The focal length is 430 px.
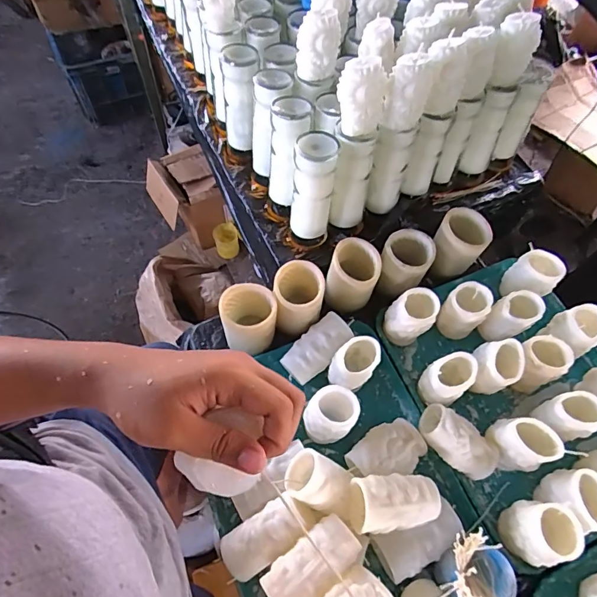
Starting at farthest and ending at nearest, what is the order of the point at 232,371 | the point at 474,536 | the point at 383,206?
the point at 383,206, the point at 474,536, the point at 232,371

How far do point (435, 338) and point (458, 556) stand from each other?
352 millimetres

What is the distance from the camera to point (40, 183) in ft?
5.47

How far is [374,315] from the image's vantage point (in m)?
0.77

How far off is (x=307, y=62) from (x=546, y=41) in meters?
1.68

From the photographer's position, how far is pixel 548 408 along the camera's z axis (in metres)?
0.64

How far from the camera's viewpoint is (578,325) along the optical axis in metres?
0.70

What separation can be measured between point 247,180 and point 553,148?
58.97 inches

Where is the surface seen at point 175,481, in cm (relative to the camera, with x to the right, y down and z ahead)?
(-27.1, 40.5, 96.3)

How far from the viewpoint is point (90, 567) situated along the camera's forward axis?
0.31 meters

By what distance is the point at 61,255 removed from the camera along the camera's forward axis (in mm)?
1524

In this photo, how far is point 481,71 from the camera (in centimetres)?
68.3

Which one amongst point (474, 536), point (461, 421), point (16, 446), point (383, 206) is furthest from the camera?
point (383, 206)

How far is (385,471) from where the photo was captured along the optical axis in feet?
1.99

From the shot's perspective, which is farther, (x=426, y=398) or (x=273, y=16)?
(x=273, y=16)

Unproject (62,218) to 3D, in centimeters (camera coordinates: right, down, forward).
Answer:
(-86.2, -29.3, 159.1)

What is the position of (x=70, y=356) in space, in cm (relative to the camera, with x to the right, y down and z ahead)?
(-15.9, 4.0, 30.3)

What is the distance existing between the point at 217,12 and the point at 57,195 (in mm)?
1199

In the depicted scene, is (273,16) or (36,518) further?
(273,16)

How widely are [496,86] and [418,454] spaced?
0.60 m

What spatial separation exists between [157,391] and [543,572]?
2.023ft

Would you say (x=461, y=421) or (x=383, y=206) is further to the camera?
(x=383, y=206)

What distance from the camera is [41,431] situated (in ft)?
1.72
